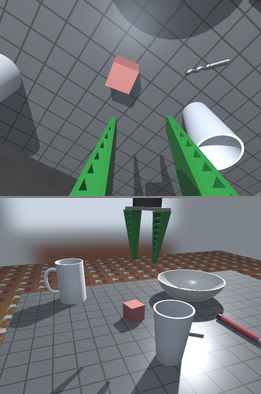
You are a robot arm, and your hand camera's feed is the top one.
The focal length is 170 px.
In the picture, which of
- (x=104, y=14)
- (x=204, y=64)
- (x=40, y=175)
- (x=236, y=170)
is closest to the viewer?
(x=104, y=14)

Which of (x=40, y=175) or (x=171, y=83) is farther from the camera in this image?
(x=40, y=175)

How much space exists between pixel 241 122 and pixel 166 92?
0.161 meters

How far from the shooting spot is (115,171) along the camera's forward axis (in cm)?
40.1

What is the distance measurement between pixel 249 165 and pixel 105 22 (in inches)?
16.41

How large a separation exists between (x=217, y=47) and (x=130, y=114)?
0.600ft

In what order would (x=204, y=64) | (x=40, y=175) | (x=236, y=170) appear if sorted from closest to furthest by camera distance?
(x=204, y=64)
(x=236, y=170)
(x=40, y=175)

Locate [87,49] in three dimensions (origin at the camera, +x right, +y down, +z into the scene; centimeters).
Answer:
(-6.7, -7.6, 27.5)

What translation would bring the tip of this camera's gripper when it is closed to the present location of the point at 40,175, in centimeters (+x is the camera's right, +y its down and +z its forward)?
(-31.7, 23.9, 43.7)

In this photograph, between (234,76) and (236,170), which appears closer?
(234,76)

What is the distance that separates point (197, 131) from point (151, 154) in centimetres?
15.7

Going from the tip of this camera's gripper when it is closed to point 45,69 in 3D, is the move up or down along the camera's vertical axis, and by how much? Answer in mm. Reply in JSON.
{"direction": "up", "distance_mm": 71}

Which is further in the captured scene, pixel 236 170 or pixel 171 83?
pixel 236 170

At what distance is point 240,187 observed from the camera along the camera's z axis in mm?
417

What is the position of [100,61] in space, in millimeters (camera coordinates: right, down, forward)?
(-49, -59, 283)

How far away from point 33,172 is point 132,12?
1.970 ft

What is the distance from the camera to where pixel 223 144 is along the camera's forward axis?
0.269 meters

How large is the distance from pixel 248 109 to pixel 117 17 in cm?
27.9

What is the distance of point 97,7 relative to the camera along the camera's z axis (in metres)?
0.247

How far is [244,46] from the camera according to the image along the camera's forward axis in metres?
0.267

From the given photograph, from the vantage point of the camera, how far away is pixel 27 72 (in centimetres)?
29.4

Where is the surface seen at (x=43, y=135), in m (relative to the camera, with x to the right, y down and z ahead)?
(-0.178, 0.076, 0.357)

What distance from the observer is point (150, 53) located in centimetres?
27.6

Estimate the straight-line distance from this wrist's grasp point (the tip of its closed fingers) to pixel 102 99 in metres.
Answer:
0.170

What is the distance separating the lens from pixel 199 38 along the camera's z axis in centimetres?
26.3

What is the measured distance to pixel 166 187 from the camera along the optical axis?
0.425 meters

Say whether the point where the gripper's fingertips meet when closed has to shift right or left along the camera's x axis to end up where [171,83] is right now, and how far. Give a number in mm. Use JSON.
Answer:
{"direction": "right", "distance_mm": 61}
